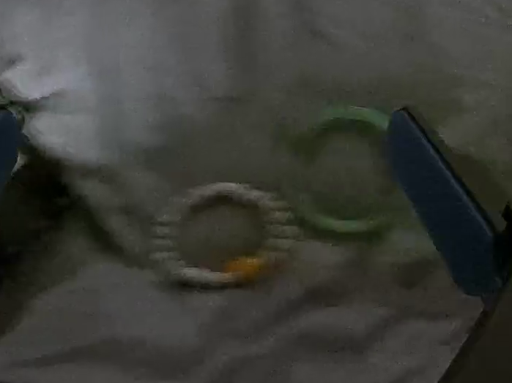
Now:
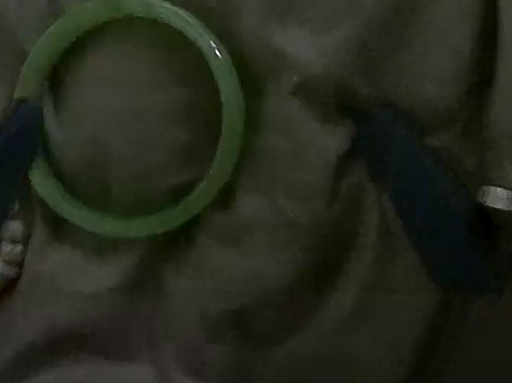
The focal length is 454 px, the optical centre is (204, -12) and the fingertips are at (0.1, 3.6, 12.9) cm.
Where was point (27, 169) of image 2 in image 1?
[297, 198]
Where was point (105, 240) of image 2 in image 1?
[339, 235]
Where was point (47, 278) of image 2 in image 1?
[306, 259]
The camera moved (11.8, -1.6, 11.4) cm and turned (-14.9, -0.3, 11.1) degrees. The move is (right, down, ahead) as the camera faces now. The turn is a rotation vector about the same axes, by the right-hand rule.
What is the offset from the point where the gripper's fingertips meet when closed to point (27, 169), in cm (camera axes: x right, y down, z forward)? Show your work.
In image 1: (297, 198)
Lens distortion: too large to triangulate
Depth by eye ≈ 11.2 cm
Right of the camera ≈ -4.9 cm
Down from the camera ≈ 5.0 cm
From the fingertips = (right, down, depth) - fingertips = (-4.9, 5.0, 11.2) - (0.1, 3.6, 12.9) = (-5.0, 1.4, -1.7) cm
If I closed now, would that point be between the fingertips? no
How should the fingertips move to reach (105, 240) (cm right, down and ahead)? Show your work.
In image 1: (339, 235)
Lens distortion: too large to triangulate
Depth by eye ≈ 11.5 cm
Right of the camera ≈ -2.9 cm
Down from the camera ≈ 7.4 cm
From the fingertips = (right, down, depth) - fingertips = (-2.9, 7.4, 11.5) - (0.1, 3.6, 12.9) = (-3.0, 3.8, -1.4) cm
If I closed now, would that point be between the fingertips? no
